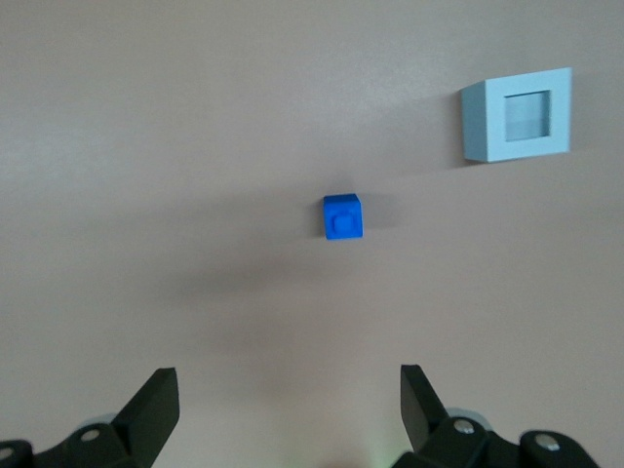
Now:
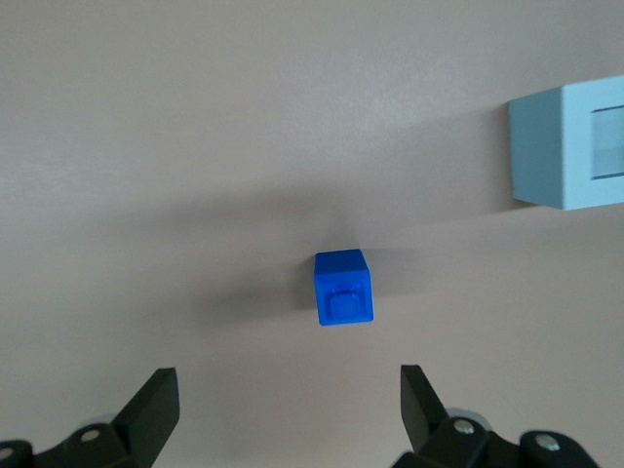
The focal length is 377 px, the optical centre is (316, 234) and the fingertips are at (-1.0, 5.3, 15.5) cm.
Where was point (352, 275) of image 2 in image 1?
[349, 204]
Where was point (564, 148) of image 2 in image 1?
[486, 121]
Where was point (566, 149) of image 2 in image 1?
[488, 121]
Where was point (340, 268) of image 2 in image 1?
[341, 200]
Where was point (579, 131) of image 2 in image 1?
[496, 110]
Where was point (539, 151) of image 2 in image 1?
[476, 123]
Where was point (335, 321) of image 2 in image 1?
[338, 236]
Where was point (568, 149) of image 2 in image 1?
[489, 121]
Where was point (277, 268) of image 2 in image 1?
[295, 208]
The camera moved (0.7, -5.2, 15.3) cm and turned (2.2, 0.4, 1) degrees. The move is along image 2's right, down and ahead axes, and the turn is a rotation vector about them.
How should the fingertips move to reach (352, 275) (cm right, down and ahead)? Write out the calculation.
Same point in image 1: (349, 204)
Lens distortion: small
Corrected for the turn = (349, 204) rotated by (-2.2, -0.4, -1) degrees = (346, 218)
Shift in y = 218 - 275 = -57 px
Pixels from centre = 218 - 234 = -16 px
Depth = (focal length · move down - pixels from centre · move ahead) / shift = (377 · (-5.2) - (-16) · 15.3) / (-57) = (-1960.4 - (-244.8)) / (-57) = -1715.6 / (-57) = 30.1 cm
Right of the camera = (x - centre x) · depth / focal length = (352 - 316) · 30.1 / 377 = 2.9 cm
Down from the camera = (y - centre y) · depth / focal length = (275 - 234) · 30.1 / 377 = 3.3 cm
From the fingertips = (right, down, depth) - fingertips = (2.9, 3.3, 30.1) - (-1.0, 5.3, 15.5) = (3.9, -2.0, 14.6) cm
Between the fingers? no
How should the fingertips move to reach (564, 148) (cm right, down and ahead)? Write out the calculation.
Same point in image 1: (486, 121)
Lens distortion: small
Corrected for the turn = (486, 121) rotated by (-2.2, -0.4, -1) degrees = (479, 134)
Shift in x = 479 - 564 = -85 px
Pixels from centre = 479 - 316 = 163 px
Depth = (focal length · move right - pixels from centre · move ahead) / shift = (377 · 0.7 - 163 · 15.3) / (-85) = (263.9 - 2493.9) / (-85) = -2230 / (-85) = 26.2 cm
Right of the camera ≈ 17.4 cm
Down from the camera ≈ -6.1 cm
From the fingertips = (right, down, depth) - fingertips = (17.4, -6.1, 26.2) - (-1.0, 5.3, 15.5) = (18.4, -11.4, 10.7) cm
Between the fingers? no
